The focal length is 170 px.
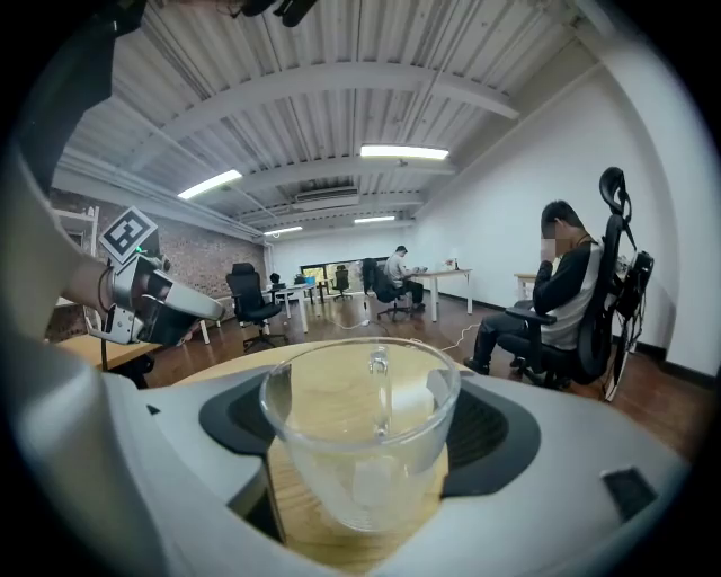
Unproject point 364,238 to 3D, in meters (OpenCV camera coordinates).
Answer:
(0.032, -1.388, 4.857)

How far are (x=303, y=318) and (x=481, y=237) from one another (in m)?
3.13

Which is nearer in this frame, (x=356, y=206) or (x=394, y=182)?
(x=394, y=182)

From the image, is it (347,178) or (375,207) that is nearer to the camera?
(347,178)

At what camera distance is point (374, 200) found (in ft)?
13.06

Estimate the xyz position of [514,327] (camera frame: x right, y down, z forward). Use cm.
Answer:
(83.1, 22.8, 74.8)

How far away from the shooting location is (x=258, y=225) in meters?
4.35

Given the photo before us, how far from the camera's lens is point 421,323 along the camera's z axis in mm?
2335

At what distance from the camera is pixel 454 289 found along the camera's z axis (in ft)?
11.43

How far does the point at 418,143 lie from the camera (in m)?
2.15

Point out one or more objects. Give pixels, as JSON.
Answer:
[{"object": "upright clear glass cup", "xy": [361, 452]}]

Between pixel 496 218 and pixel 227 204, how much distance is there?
205.35 inches

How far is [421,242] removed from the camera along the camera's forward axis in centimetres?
458.6

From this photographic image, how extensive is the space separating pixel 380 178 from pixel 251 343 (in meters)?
3.72

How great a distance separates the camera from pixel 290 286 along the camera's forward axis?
245.9 cm

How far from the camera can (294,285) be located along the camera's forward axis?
2.58 metres

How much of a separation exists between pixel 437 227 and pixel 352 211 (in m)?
2.23
